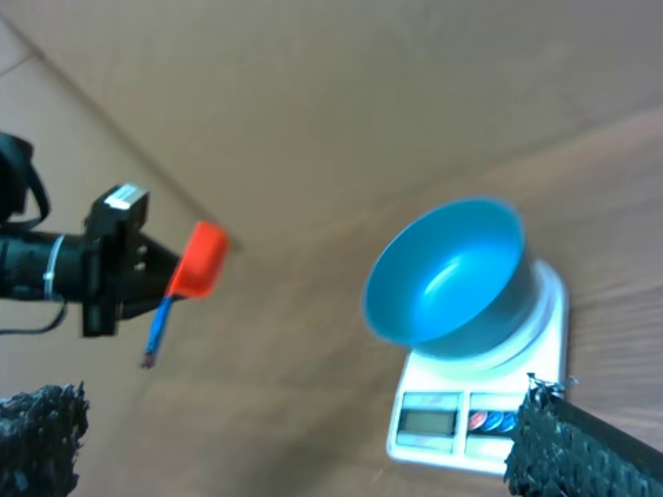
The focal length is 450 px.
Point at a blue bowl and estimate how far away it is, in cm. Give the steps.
Position in the image: (452, 291)
Opposite edges: (363, 306), (531, 261)
Apparent size = √((531 − 363)² + (306 − 261)²) = 174 px
True size ≈ 16.3 cm
Distance = focal length × true size ÷ apparent size = 450 × 16.3 ÷ 174 = 42.2 cm
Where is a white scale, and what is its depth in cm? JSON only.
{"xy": [459, 395], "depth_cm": 40.3}
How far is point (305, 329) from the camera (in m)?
0.700
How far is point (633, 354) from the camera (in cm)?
34.6
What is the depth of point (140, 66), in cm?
81.1
